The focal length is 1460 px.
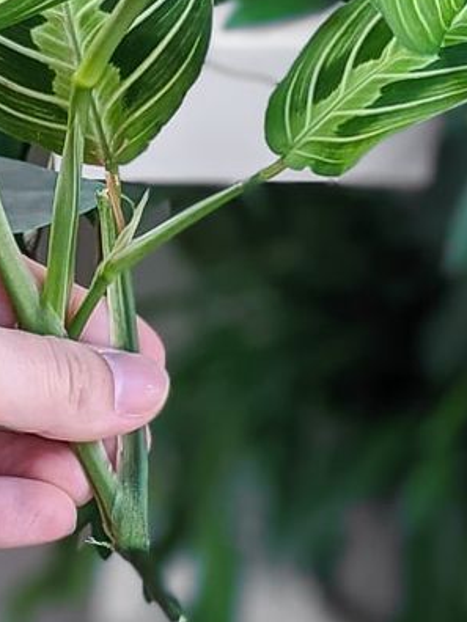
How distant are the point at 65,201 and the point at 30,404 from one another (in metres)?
0.04

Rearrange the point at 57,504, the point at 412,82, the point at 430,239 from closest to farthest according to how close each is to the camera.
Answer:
the point at 412,82, the point at 57,504, the point at 430,239

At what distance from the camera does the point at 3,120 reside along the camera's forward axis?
30cm

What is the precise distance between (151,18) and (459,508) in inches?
19.8

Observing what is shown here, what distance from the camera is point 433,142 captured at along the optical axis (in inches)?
17.6

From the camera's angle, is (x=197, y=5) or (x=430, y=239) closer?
(x=197, y=5)

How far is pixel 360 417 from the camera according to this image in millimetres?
787

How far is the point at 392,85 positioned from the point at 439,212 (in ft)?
1.40

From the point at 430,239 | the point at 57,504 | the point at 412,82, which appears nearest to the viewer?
the point at 412,82

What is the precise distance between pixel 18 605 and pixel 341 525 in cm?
19

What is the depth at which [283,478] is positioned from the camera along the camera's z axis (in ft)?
2.51

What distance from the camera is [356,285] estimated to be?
77cm

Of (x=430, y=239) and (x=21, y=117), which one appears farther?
(x=430, y=239)

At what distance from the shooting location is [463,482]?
75 centimetres

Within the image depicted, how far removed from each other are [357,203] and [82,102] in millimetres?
471

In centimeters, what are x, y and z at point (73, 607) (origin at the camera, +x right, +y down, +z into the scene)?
(-12, 22, 107)

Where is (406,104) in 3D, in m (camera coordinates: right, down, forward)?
(0.03, -0.04, 0.28)

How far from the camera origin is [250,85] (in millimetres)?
365

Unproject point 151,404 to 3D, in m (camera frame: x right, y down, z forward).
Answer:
(-0.02, 0.02, 0.31)

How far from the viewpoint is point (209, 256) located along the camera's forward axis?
0.74 metres

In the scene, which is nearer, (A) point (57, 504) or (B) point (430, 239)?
(A) point (57, 504)

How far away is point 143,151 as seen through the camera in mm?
313

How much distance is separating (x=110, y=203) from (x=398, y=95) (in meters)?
0.07
